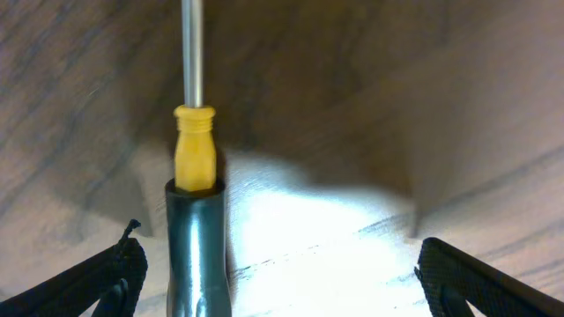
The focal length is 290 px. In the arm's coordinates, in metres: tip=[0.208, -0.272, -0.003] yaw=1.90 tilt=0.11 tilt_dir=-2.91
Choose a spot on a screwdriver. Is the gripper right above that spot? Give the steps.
Screwdriver: at (198, 298)
Where the gripper would land: (278, 244)
Error right in the picture ≈ -0.025 m
Error up in the picture ≈ -0.009 m
Picture right, in the arm's axes = (cos(yaw), sin(yaw)) = (cos(1.90), sin(1.90)) = (-0.323, 0.946)
Picture up, in the arm's axes = (-sin(yaw), cos(yaw)) = (-0.946, -0.323)
Move = error right · picture right + error up · picture up = -0.025 · (-0.323, 0.946) + (-0.009) · (-0.946, -0.323) = (0.017, -0.021) m
Goal = tip + move = (0.208, -0.272) + (0.017, -0.021) = (0.225, -0.293) m
Distance to move = √(0.017² + (-0.021)²) = 0.027 m
Lined up (within 0.02 m)? 0.027 ≥ 0.02, so no
